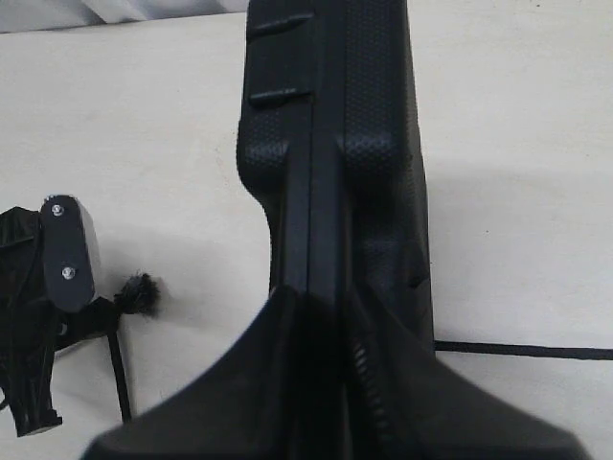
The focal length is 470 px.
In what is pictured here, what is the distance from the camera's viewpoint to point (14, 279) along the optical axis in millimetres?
269

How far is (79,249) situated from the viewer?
0.866ft

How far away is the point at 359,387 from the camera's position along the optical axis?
0.085 m

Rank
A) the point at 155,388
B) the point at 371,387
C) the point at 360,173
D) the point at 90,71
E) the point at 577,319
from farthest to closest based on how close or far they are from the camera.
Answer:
the point at 90,71 > the point at 155,388 > the point at 577,319 > the point at 360,173 > the point at 371,387

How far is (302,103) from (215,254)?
27.3cm

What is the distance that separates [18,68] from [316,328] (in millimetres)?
549

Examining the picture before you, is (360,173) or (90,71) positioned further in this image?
(90,71)

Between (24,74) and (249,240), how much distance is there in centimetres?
33.9

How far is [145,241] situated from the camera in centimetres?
39.9

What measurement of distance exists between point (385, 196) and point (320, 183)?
19 mm

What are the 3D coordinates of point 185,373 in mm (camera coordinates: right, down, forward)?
(-90, 124, 355)

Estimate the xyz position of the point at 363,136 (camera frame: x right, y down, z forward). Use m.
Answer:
(0.014, -0.017, 0.112)

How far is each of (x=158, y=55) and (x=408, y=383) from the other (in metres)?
0.446

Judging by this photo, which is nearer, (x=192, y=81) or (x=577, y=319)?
(x=577, y=319)

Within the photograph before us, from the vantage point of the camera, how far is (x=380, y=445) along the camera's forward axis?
70 mm

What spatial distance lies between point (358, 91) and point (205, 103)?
0.325 m

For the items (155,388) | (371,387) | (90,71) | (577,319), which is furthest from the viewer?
(90,71)

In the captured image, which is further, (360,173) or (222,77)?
(222,77)

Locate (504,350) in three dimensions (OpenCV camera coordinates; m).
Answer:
(0.121, 0.087, 0.290)

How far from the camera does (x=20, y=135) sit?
48.5cm

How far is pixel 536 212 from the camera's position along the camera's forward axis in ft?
1.001

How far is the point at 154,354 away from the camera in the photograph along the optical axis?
36.7cm

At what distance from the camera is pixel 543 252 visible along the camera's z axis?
0.976ft
